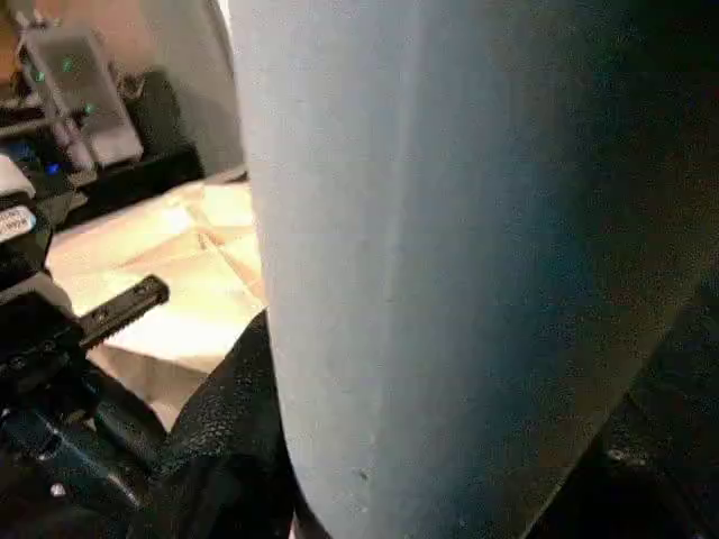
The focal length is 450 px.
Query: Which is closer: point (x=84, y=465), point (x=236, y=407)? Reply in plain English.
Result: Point (x=236, y=407) sits closer.
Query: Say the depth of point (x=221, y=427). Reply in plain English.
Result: It's 7.1 centimeters away.
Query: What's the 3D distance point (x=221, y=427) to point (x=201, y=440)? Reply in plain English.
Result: Estimated: 0.4 centimeters.
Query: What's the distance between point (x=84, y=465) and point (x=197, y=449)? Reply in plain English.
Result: ~13.1 centimeters
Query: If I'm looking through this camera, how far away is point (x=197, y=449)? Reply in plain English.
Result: Its depth is about 6.8 centimeters.
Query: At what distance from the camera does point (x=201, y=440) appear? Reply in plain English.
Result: 6.9 centimeters, roughly.
